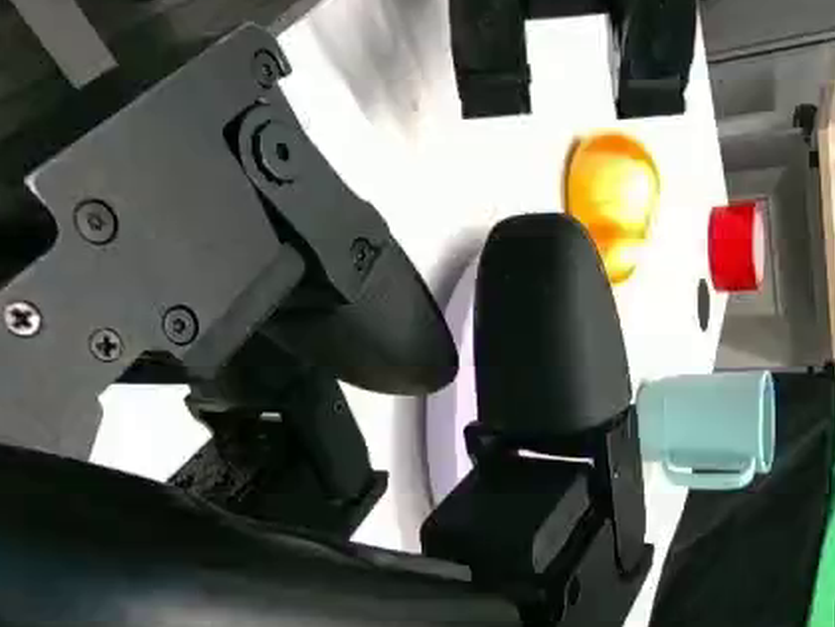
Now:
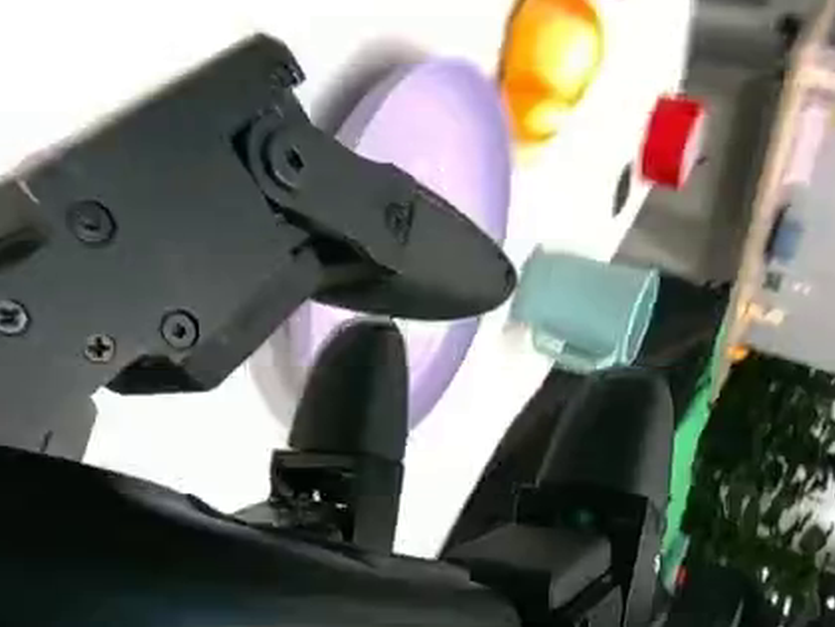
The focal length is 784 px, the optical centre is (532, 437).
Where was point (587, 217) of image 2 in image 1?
[681, 340]
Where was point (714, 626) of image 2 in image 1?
out of view
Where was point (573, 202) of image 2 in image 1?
[663, 328]
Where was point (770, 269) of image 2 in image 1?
out of view
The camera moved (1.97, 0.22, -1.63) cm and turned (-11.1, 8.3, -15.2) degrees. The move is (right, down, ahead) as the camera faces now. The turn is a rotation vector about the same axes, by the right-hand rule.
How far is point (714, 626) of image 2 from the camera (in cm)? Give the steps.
Same point in image 1: out of view, so can't triangulate
Estimated depth ≈ 319.7 cm
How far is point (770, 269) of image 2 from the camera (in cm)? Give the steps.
Same point in image 1: out of view, so can't triangulate
Estimated depth ≈ 227.8 cm
